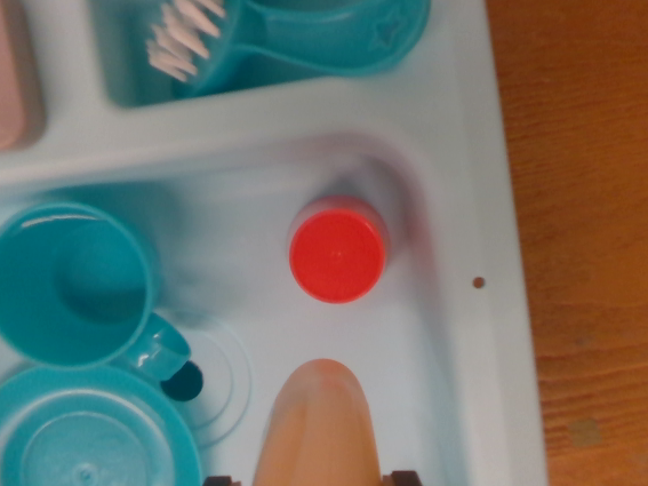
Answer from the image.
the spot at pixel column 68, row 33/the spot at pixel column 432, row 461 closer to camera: the spot at pixel column 68, row 33
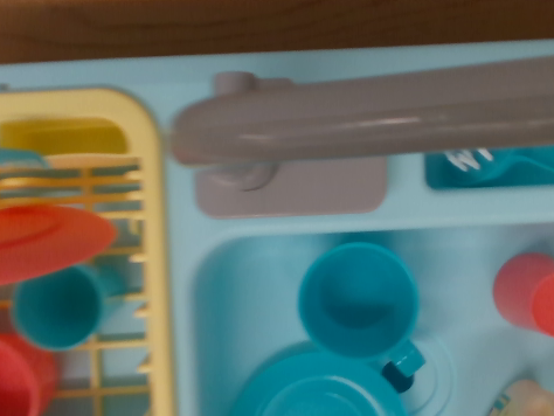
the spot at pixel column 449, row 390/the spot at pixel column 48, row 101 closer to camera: the spot at pixel column 48, row 101
